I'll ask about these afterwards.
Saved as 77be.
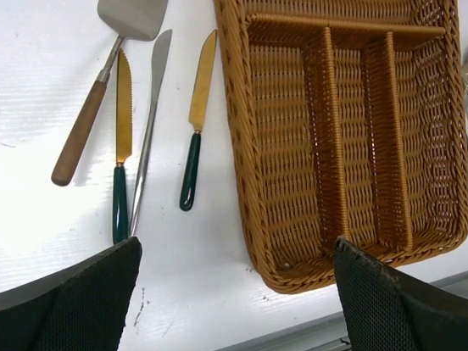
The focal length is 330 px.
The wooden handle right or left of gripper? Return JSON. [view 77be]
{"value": "left"}
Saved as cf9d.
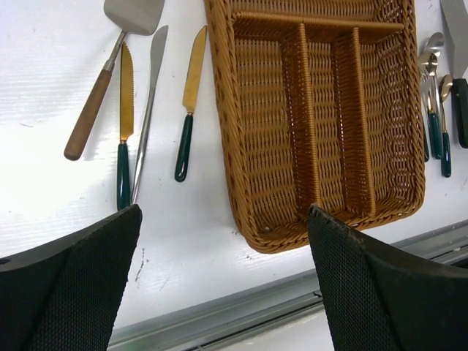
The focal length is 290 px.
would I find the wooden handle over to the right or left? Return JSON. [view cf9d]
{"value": "left"}
